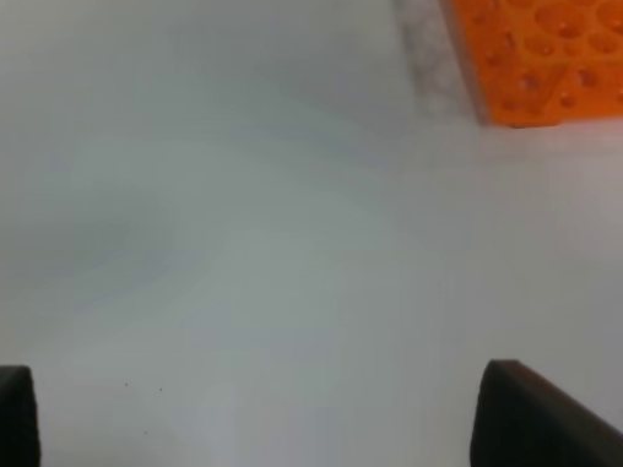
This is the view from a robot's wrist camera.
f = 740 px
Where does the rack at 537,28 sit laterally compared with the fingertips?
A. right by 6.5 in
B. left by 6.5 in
A. right by 6.5 in
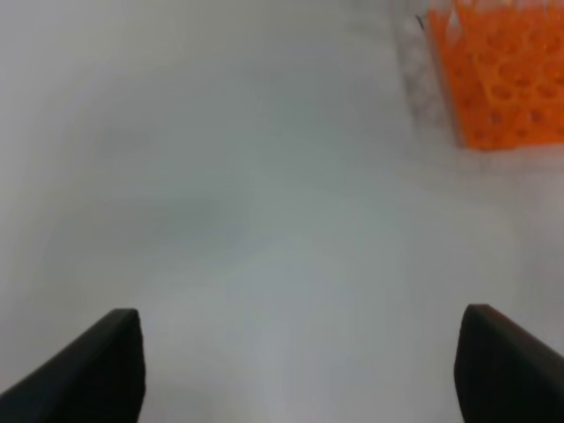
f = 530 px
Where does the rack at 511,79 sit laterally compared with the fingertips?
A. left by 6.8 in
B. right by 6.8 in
B. right by 6.8 in
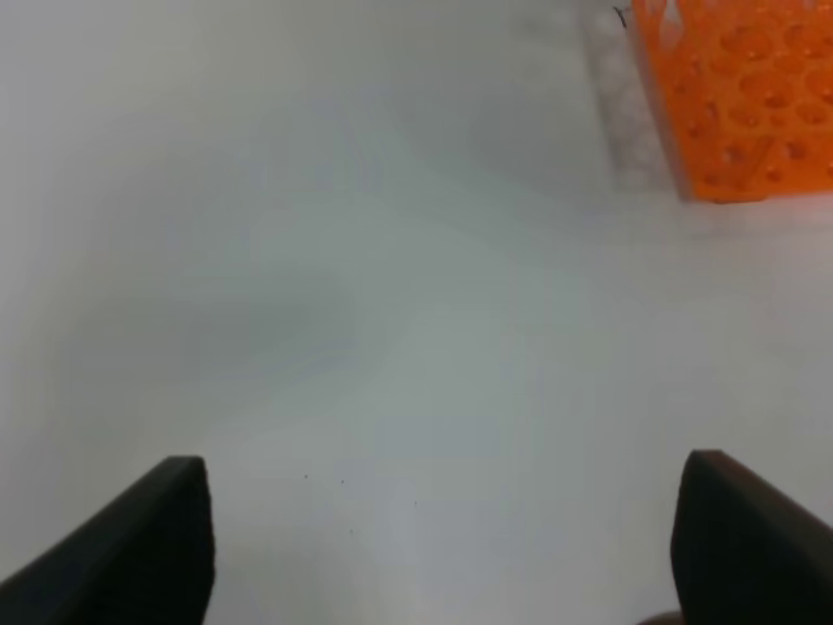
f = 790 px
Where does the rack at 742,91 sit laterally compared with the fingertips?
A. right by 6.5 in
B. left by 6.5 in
A. right by 6.5 in
